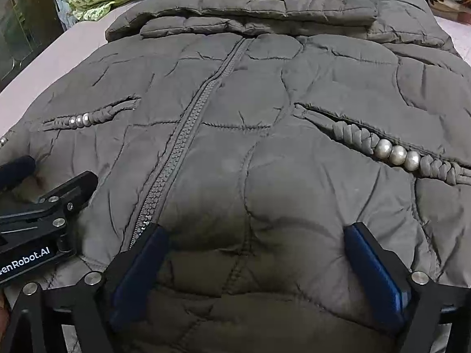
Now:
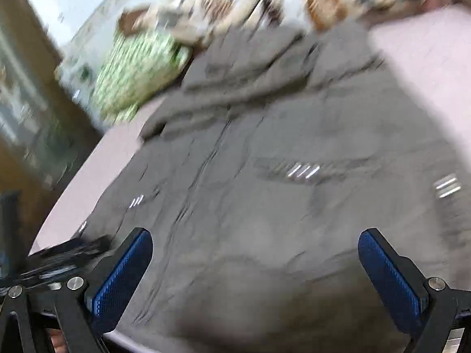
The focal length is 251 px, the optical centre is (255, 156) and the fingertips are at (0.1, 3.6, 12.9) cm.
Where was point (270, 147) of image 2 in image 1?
[326, 93]
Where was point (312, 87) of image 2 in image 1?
[371, 38]
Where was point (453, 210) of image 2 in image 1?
out of view
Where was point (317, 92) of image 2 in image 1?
[381, 46]
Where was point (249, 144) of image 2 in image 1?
[287, 78]
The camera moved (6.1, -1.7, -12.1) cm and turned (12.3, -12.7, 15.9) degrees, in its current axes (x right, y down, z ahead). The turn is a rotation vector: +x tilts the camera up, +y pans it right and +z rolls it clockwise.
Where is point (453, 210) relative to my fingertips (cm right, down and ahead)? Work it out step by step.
Match in image 1: out of view, so can't triangulate
Estimated depth ≈ 11.8 cm
Right of the camera ≈ 12.4 cm
Down from the camera ≈ 3.4 cm
From the fingertips = (right, down, depth) − fingertips = (12.4, 3.4, 11.8) − (0.1, 3.6, 12.9) = (12.3, -0.2, -1.1) cm
Between the fingers? no
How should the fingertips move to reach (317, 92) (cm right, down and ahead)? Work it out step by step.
Match in image 1: (381, 46)
Lens distortion: too large to triangulate
Estimated depth ≈ 32.5 cm
Right of the camera ≈ 8.4 cm
Down from the camera ≈ -8.7 cm
From the fingertips = (right, down, depth) − fingertips = (8.4, -8.7, 32.5) − (0.1, 3.6, 12.9) = (8.3, -12.3, 19.6) cm
Between the fingers? no
